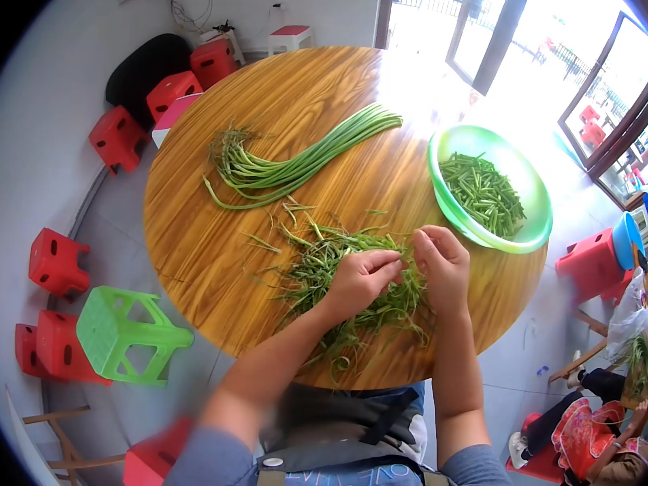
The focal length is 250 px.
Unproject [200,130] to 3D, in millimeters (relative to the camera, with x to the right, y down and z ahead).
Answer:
(-323, -293, 540)

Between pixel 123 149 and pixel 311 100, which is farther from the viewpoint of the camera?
pixel 123 149

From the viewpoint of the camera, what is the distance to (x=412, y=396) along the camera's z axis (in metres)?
0.457

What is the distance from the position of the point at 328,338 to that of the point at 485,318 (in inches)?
11.11

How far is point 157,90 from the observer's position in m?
1.052

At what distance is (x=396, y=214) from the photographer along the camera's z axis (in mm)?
441

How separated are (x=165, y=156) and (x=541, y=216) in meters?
0.891

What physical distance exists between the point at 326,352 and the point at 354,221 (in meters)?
0.226

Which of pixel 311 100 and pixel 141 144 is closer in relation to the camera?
pixel 311 100

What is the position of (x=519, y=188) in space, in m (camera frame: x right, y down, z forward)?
(0.446, -0.132, 0.431)

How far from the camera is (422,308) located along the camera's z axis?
0.371 meters

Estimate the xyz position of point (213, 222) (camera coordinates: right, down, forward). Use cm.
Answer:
(-21.0, -3.9, 43.7)

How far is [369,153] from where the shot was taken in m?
0.499

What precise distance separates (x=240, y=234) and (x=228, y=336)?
17.8cm

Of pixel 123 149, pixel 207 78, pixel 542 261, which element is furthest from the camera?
pixel 207 78

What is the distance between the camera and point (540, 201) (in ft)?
1.245

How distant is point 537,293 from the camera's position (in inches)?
42.75

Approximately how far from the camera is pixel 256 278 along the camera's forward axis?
1.294ft

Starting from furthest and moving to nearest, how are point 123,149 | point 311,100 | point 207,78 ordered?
point 207,78, point 123,149, point 311,100

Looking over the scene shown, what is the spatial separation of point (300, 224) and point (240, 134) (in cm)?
27.9

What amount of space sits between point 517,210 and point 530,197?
0.171ft

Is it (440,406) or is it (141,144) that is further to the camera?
(141,144)

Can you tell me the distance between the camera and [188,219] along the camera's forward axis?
0.441 metres
